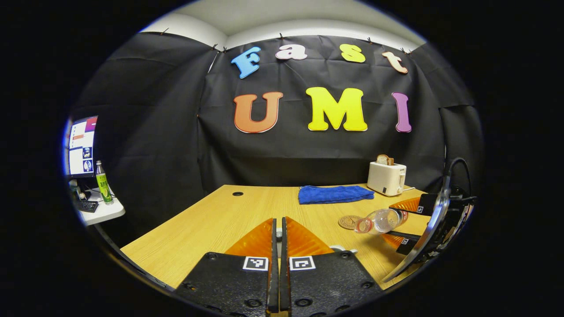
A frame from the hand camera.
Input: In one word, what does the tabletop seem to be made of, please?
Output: Wood
Input: Depth-wise, the spot at pixel <378, 195> or the wooden table @ <211, 220>: which comes first?
Output: wooden table @ <211, 220>
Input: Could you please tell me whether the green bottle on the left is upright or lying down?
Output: The green bottle is standing upright.
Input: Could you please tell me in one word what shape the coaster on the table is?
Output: Round
